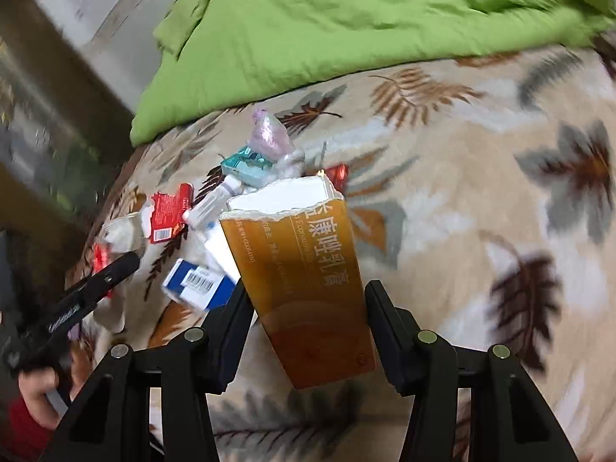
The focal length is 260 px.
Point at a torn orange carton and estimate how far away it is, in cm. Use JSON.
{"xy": [309, 276], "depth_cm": 9.6}
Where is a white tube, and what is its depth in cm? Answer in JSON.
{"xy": [213, 203], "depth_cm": 17.7}
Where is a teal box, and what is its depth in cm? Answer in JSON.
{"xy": [247, 167], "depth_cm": 25.3}
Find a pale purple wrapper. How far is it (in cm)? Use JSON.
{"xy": [270, 135], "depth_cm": 20.6}
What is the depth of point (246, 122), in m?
0.434
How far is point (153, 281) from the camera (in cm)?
29.1
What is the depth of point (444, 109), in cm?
23.3
